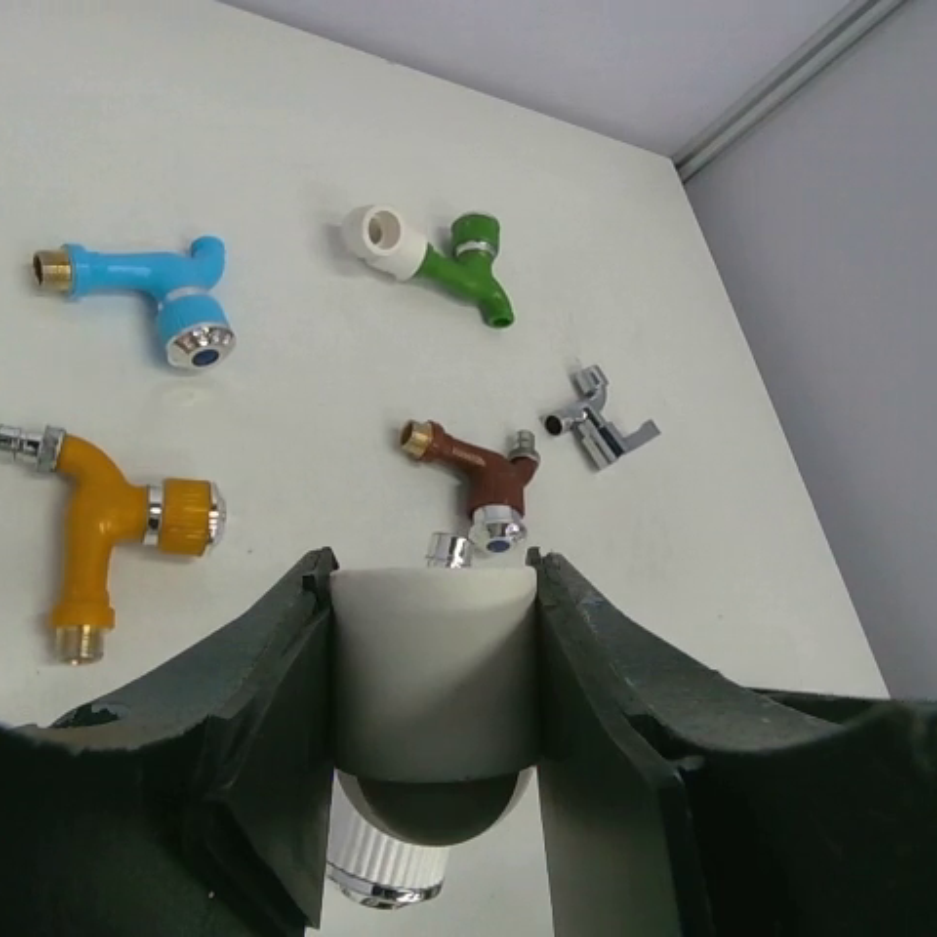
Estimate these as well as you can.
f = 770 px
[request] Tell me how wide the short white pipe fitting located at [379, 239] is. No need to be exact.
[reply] 4 centimeters
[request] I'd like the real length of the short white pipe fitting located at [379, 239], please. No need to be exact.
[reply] Approximately 6 centimeters.
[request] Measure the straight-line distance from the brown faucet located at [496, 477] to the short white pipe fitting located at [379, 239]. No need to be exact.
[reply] Estimated: 18 centimeters.
